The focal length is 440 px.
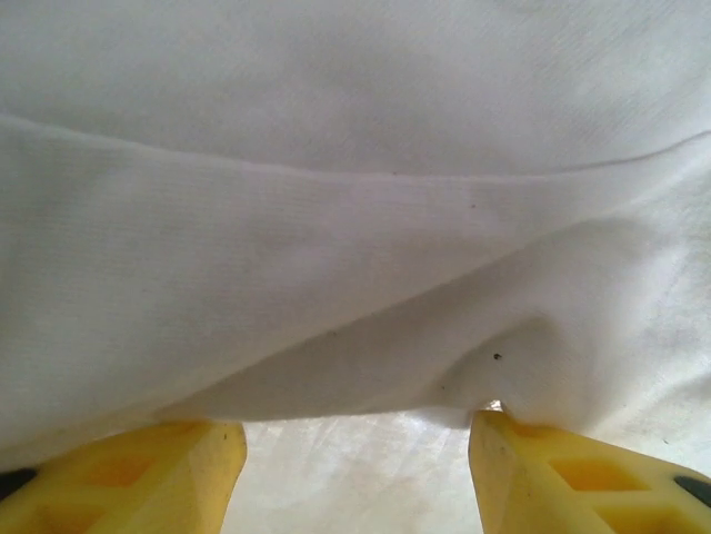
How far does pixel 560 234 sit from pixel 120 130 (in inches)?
3.20

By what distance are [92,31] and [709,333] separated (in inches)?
5.26

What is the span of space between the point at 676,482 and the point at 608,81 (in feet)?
0.214

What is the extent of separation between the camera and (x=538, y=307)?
0.281 ft

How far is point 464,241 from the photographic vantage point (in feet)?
0.266

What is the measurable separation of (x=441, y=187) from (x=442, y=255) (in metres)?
0.012

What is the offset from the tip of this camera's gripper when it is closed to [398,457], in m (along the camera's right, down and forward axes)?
(0.011, 0.008, 0.005)

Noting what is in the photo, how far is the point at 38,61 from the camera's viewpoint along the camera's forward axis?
0.217ft

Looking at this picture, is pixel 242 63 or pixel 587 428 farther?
pixel 587 428

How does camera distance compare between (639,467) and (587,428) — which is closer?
(639,467)

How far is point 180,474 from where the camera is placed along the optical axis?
0.067 m

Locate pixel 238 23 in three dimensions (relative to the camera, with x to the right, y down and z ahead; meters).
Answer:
(-0.017, -0.038, 0.067)

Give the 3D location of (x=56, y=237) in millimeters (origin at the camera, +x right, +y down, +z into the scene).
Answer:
(-50, -6, 73)

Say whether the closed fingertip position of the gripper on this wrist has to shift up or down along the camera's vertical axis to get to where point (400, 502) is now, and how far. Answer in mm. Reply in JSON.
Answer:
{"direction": "down", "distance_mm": 21}

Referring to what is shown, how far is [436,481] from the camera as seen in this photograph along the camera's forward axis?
0.337 feet

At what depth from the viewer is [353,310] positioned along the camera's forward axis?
83mm

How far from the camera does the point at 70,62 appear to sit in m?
0.067

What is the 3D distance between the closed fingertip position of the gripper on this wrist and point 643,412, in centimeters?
7.0

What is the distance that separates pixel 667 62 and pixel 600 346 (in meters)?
0.055

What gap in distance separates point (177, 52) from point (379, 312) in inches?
2.20

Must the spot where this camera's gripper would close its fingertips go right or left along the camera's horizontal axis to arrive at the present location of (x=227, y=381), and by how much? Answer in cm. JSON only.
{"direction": "left", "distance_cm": 2.4}

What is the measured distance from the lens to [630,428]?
0.104 m

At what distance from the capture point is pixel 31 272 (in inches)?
2.93

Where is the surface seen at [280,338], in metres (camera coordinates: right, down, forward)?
(-0.013, 0.013, 0.082)
